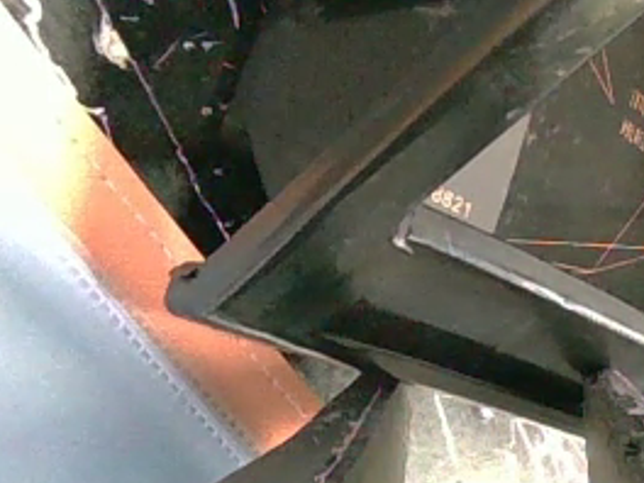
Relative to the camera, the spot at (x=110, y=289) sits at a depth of 13.4 cm.
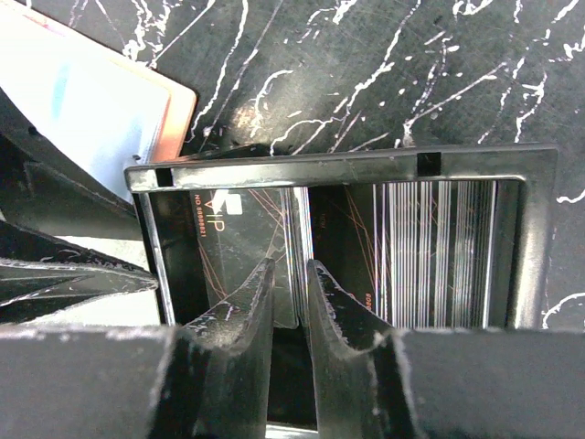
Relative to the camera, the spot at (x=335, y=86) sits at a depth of 17.9 cm.
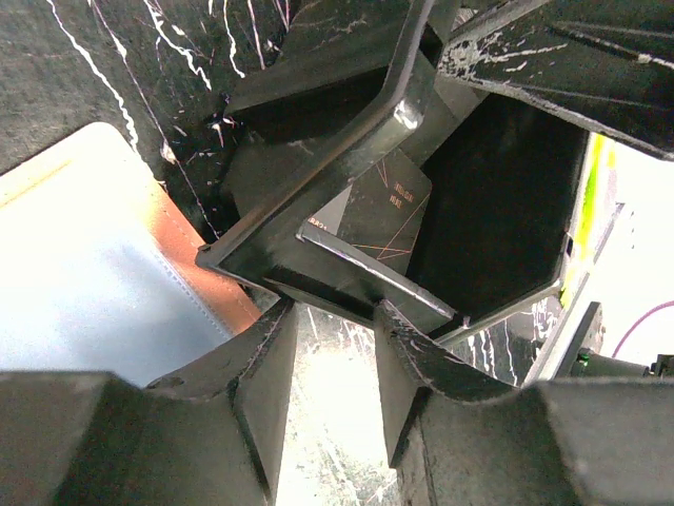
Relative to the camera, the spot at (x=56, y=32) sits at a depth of 10.4 cm.
